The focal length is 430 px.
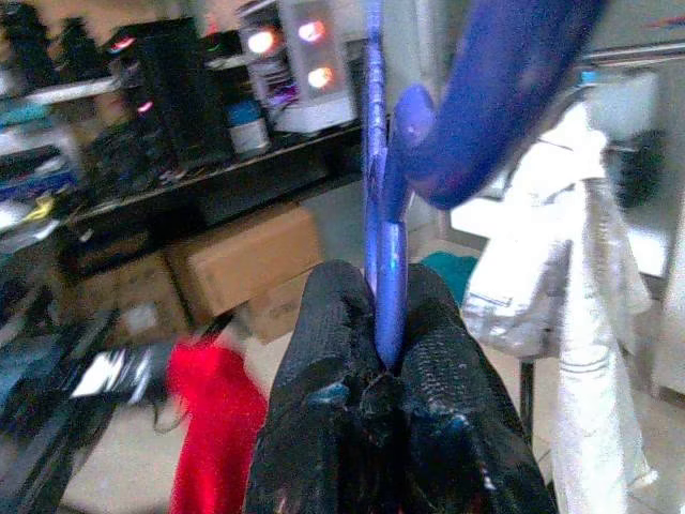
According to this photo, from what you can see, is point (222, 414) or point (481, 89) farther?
point (222, 414)

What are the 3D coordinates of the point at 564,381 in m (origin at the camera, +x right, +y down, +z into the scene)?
(0.240, 0.144, 0.466)

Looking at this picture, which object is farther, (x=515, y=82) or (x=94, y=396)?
(x=94, y=396)

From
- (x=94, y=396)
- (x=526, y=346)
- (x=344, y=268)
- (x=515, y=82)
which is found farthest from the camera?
(x=526, y=346)

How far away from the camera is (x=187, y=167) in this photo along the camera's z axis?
1.201 m

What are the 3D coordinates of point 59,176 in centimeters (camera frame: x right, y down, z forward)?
(-75.2, -19.2, 114.5)

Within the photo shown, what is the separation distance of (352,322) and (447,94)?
0.037m

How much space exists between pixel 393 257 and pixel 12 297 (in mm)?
1181

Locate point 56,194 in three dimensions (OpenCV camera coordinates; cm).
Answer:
(-75.4, -14.2, 113.4)

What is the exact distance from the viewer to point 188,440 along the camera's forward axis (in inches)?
7.50

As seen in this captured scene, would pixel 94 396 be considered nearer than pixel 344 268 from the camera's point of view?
No

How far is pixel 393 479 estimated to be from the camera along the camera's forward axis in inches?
2.27

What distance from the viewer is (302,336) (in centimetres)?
6.9

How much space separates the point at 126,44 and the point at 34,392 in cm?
110.3

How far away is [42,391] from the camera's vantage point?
0.193m

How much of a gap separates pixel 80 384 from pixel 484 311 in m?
0.465

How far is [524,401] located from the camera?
73.0 cm

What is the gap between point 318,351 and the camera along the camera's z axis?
64 millimetres

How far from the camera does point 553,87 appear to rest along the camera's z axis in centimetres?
4.7

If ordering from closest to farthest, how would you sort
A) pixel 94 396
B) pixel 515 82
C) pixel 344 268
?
pixel 515 82, pixel 344 268, pixel 94 396

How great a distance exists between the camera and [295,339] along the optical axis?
6.9 centimetres

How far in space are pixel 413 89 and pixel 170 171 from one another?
125.0cm
